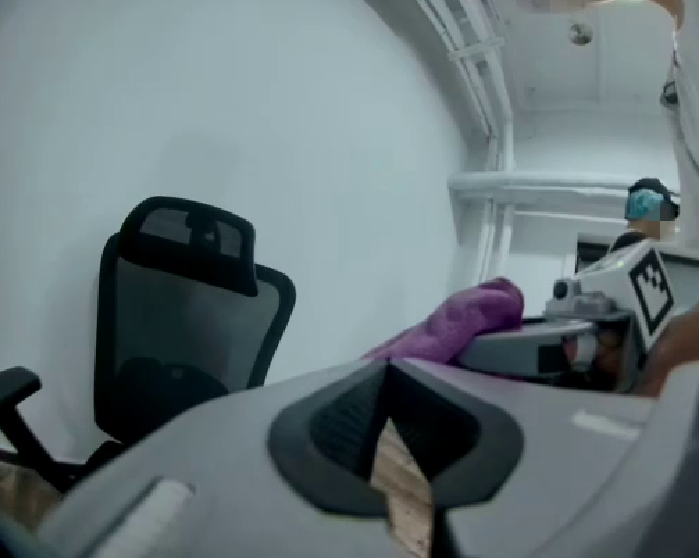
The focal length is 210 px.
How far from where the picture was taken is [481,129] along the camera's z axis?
6.956ft

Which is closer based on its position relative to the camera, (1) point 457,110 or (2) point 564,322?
(2) point 564,322

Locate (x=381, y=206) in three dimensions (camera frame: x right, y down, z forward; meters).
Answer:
(0.210, -0.493, 1.348)

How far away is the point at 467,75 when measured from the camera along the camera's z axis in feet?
4.456

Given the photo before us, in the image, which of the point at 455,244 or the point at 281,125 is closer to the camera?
the point at 281,125

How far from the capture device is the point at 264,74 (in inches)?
25.85

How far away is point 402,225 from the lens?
1535 mm

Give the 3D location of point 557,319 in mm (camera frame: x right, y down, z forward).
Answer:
(177, 41, 130)

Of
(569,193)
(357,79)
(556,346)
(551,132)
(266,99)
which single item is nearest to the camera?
(556,346)

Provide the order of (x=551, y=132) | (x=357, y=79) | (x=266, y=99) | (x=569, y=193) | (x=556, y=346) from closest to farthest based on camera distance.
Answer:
(x=556, y=346)
(x=266, y=99)
(x=357, y=79)
(x=569, y=193)
(x=551, y=132)

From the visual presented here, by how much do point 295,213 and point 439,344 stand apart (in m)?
0.970

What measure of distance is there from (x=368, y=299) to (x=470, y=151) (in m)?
2.549

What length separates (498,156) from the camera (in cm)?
205.4

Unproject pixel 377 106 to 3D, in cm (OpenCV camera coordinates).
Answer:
(15.4, -117.3, 114.5)

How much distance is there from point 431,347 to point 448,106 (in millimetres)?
2756

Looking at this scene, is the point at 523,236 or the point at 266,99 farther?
the point at 523,236

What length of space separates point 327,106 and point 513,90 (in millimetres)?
3069

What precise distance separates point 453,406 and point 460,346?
0.068m

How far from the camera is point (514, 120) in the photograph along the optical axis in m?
1.942

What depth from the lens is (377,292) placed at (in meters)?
1.485

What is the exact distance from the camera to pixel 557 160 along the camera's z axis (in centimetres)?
158.2

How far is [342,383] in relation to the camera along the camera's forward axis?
0.283 feet

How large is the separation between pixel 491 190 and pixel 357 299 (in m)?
1.941
